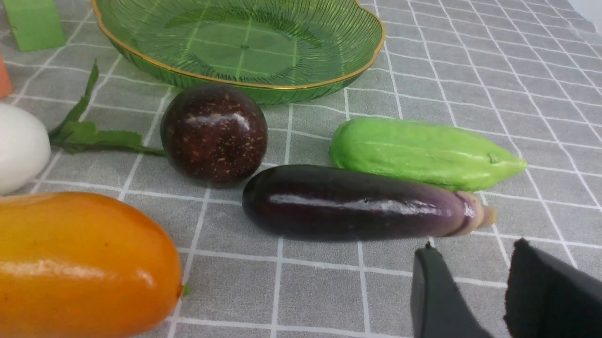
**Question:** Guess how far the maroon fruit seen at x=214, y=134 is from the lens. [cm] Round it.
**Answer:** ~24 cm.

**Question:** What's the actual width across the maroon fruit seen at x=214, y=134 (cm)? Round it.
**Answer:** ~6 cm.

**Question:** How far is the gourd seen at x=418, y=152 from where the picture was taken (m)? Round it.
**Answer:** ~0.27 m.

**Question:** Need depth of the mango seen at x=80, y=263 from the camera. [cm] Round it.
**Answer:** ~16 cm.

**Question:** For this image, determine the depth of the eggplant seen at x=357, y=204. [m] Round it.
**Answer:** ~0.24 m.

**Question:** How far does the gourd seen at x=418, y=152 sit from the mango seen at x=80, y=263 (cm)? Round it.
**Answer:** ~20 cm.

